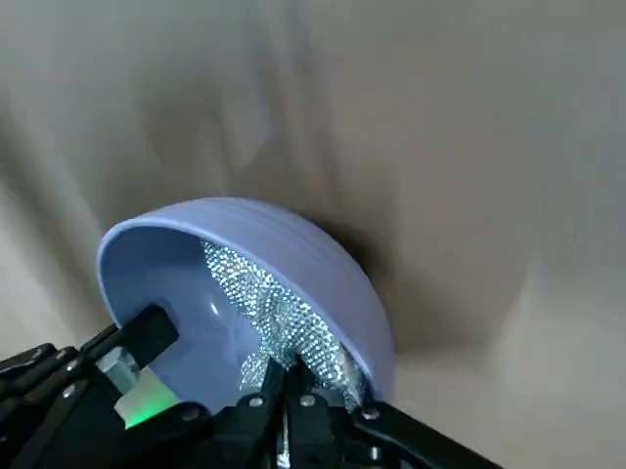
Q: Could you estimate how far the purple bowl at pixel column 342, row 283 is from the camera?
A: 11.6 cm
Q: Can you see whether pixel column 603, row 338 or pixel column 22, row 249 is farther from the camera?
A: pixel column 22, row 249
Q: is pixel column 295, row 305 nearer to camera compared to pixel column 325, row 194
True or false?
A: true
Q: Who is nearer to the camera, pixel column 386, row 158 or pixel column 56, row 312?
A: pixel column 386, row 158
Q: Distance of pixel column 322, row 345 from the lens?
A: 12.8 cm
Q: Pixel column 386, row 158 and the purple bowl at pixel column 342, row 283: distance?
A: 4.8 cm
